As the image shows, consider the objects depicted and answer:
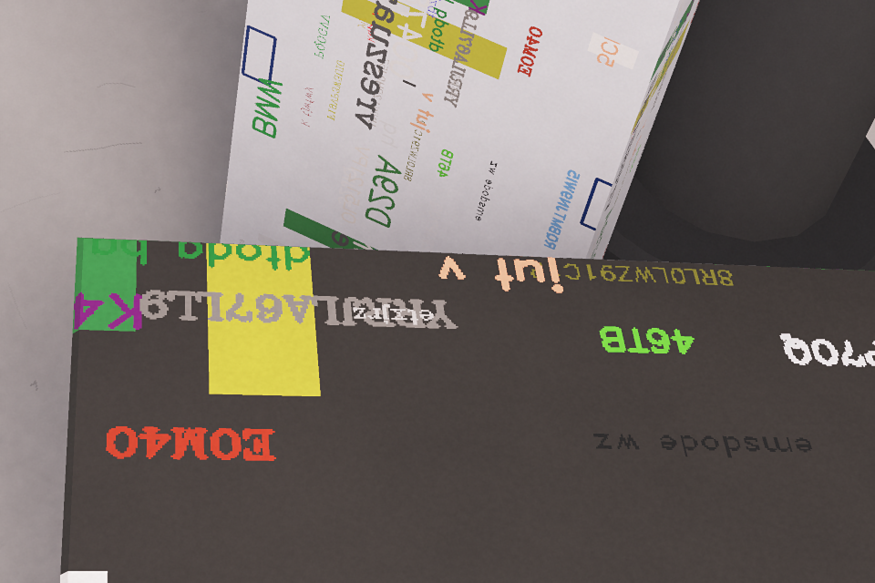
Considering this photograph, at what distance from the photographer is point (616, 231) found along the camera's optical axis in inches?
18.16

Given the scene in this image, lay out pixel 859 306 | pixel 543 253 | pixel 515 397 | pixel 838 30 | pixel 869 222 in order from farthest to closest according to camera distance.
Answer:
1. pixel 869 222
2. pixel 838 30
3. pixel 543 253
4. pixel 859 306
5. pixel 515 397

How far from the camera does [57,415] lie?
42.8 cm

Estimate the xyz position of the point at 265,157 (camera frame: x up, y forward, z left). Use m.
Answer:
(0.032, 0.381, 0.040)

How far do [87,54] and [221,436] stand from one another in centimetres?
36.2

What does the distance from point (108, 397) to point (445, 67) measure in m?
0.172

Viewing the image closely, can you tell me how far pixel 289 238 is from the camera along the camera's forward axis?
0.397 meters

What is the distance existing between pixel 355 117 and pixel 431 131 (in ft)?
0.060

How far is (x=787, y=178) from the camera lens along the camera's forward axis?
450 millimetres

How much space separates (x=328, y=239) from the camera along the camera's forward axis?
39.1cm

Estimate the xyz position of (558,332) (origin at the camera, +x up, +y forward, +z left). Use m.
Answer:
(-0.005, 0.203, -0.015)

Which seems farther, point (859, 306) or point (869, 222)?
point (869, 222)

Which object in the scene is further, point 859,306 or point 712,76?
point 712,76

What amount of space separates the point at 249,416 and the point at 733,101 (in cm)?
27.7

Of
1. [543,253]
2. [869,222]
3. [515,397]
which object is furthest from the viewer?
[869,222]

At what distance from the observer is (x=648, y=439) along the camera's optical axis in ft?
0.638

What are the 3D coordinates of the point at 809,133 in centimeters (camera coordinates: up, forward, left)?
(4.3, 43.7, -10.0)

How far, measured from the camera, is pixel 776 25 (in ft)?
1.360

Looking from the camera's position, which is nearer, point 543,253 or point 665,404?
point 665,404

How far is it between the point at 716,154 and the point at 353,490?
0.941ft

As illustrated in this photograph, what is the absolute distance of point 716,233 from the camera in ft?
1.534

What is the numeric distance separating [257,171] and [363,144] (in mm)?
33

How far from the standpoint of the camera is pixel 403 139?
360mm
